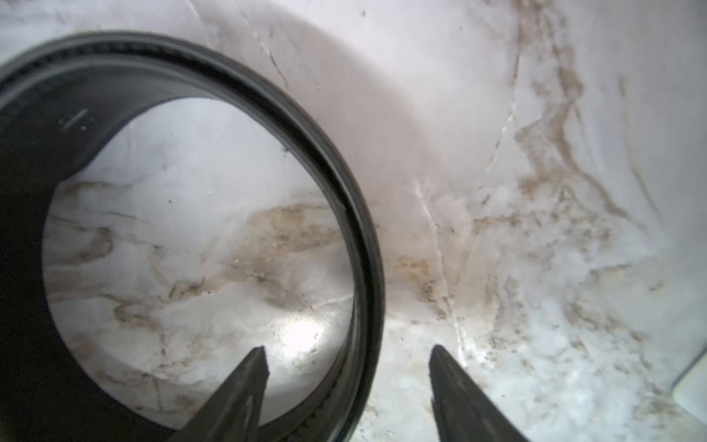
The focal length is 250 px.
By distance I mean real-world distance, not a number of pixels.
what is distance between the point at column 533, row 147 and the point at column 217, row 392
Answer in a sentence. The Euclidean distance from the point at column 533, row 147 to the point at column 217, row 392 measures 5.4 in.
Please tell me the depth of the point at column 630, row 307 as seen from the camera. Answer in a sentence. Seen from the camera, the point at column 630, row 307 lies at a depth of 4.5 in.
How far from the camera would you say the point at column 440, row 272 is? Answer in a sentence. The point at column 440, row 272 appears at a camera distance of 4.4 in.
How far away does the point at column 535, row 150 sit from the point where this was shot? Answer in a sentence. The point at column 535, row 150 appears at a camera distance of 4.0 in.
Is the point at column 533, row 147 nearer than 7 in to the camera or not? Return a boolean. true
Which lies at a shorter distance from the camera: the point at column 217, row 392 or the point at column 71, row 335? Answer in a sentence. Of the point at column 217, row 392 and the point at column 71, row 335, the shallower in depth is the point at column 217, row 392.
